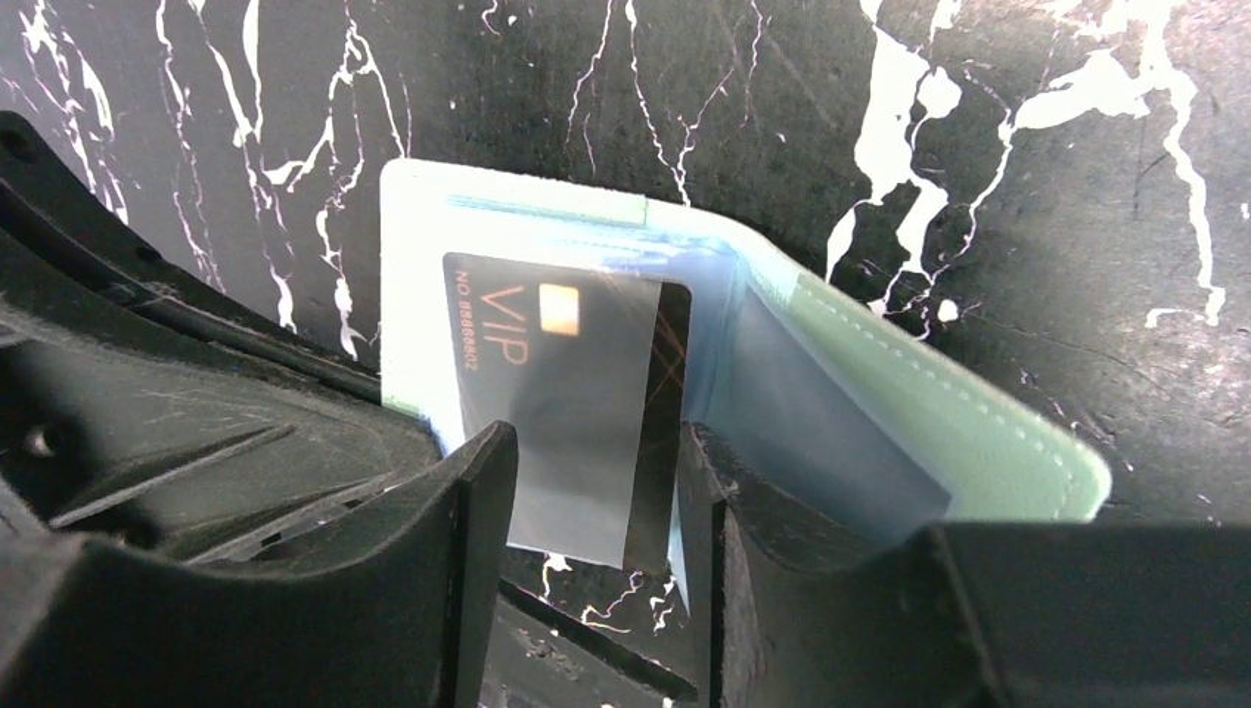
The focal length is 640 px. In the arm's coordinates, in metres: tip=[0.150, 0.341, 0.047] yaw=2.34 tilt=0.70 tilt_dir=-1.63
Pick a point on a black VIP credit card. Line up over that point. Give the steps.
Black VIP credit card: pixel (567, 332)
Going straight down, the gripper lands at: (594, 435)
Error right in the image ≈ -0.004 m
Error up in the image ≈ 0.026 m
Image right, in the arm's axes = (cos(yaw), sin(yaw)) = (cos(2.34), sin(2.34)) = (-0.696, 0.718)
Image up, in the arm's axes = (-sin(yaw), cos(yaw)) = (-0.718, -0.696)
Move = error right × image right + error up × image up = -0.004 × (-0.696, 0.718) + 0.026 × (-0.718, -0.696) = (-0.016, -0.021) m
Target = tip + move = (0.150, 0.341) + (-0.016, -0.021) = (0.134, 0.320) m
Distance to move = √((-0.016)² + (-0.021)²) = 0.026 m
Lined up to begin with (within 0.02 m)? 0.026 ≥ 0.02, so no
